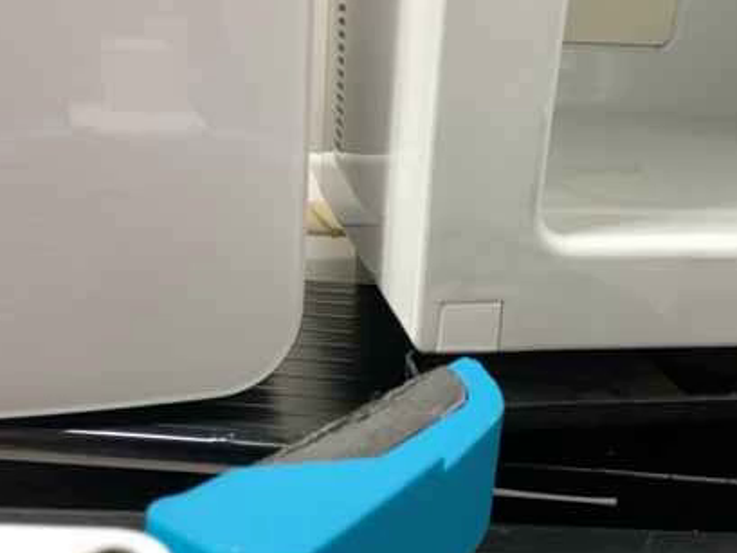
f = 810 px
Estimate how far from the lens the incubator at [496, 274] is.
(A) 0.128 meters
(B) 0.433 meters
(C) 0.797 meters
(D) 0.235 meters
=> D
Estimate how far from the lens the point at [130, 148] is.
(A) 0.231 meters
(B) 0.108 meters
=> A
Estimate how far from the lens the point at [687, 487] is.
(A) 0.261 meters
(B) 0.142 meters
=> A
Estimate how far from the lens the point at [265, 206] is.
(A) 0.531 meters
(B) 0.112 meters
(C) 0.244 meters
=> C
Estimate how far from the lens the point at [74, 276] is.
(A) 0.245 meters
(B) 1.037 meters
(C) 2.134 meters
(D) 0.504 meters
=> A
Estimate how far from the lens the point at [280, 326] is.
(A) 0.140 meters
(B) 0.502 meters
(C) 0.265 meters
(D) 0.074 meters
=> C
